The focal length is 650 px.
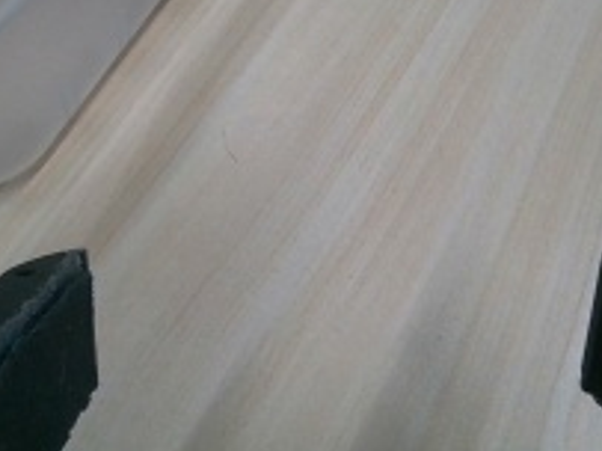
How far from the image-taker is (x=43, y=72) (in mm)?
134

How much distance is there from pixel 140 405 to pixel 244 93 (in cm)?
8.7

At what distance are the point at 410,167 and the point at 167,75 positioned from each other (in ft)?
0.23

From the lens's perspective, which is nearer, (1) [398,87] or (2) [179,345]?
(2) [179,345]

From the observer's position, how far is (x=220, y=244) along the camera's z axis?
152 millimetres

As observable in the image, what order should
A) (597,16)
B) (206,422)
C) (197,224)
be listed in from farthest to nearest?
1. (597,16)
2. (197,224)
3. (206,422)

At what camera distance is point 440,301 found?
148 mm

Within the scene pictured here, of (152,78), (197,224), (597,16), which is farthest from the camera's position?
(597,16)

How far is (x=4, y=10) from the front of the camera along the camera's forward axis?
0.11m

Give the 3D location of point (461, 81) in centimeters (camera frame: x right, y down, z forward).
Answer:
(4.5, -4.0, 18.2)

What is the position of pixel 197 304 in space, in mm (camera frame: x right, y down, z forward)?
(-23, 18, 144)

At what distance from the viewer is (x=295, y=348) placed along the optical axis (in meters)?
0.14

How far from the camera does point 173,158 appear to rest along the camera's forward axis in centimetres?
16.3

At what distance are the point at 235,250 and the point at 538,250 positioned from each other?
73 mm

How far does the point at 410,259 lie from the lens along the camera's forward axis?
153 millimetres

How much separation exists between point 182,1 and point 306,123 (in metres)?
0.06

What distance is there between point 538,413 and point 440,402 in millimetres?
21

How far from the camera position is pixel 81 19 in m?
0.14

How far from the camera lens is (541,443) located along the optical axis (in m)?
0.13

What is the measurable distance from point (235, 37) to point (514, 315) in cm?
10.7

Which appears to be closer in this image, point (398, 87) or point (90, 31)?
point (90, 31)

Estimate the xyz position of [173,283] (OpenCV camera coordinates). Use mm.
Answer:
(-29, 13, 146)
